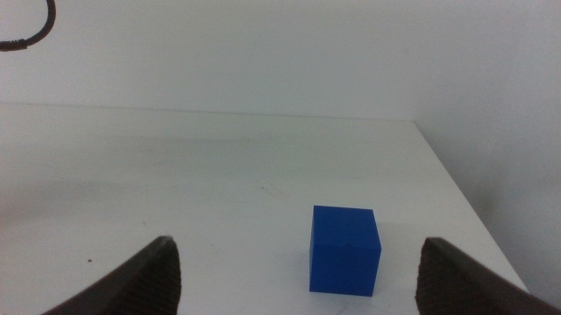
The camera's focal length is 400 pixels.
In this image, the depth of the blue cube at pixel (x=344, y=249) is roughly 29 cm.
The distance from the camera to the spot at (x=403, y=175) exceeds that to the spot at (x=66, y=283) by 17 cm.
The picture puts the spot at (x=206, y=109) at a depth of 65 cm.
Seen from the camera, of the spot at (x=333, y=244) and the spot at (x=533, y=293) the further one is the spot at (x=533, y=293).
